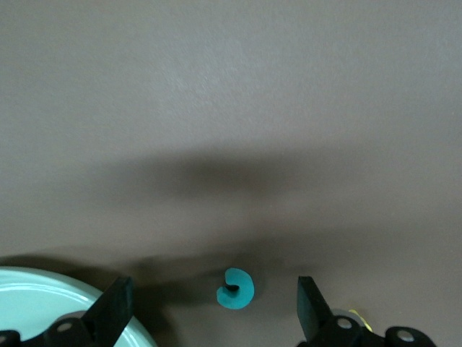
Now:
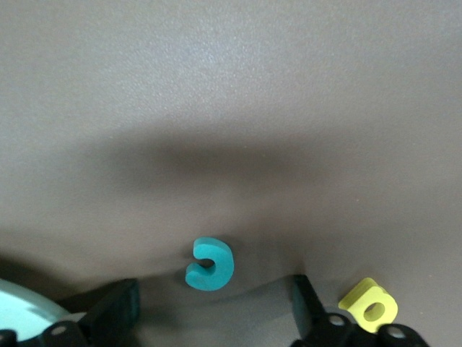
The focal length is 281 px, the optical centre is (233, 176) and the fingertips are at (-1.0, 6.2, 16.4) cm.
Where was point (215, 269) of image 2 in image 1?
[239, 292]
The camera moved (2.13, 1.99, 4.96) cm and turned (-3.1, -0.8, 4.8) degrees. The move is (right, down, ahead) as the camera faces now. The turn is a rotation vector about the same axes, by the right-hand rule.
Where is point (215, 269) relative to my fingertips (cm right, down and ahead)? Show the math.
Same point in image 1: (239, 292)
Lens distortion: small
With the camera's turn undone = (239, 292) rotated by (3.1, 0.8, -4.8) degrees = (252, 274)
Disparity in x = 252 - 215 = 37 px
Pixels from centre = 252 - 233 = 19 px
Depth = (focal length * move right - pixels from centre * move ahead) / disparity = (281 * 2.13 - 19 * 4.96) / 37 = (598.53 - 94.24) / 37 = 504.29 / 37 = 13.6 cm
Right of the camera = (x - centre x) * depth / focal length = (215 - 233) * 13.6 / 281 = -0.9 cm
Down from the camera = (y - centre y) * depth / focal length = (269 - 176) * 13.6 / 281 = 4.5 cm
From the fingertips = (right, down, depth) - fingertips = (-0.9, 4.5, 13.6) - (-1.0, 6.2, 16.4) = (0.1, -1.7, -2.8) cm
Between the fingers? no
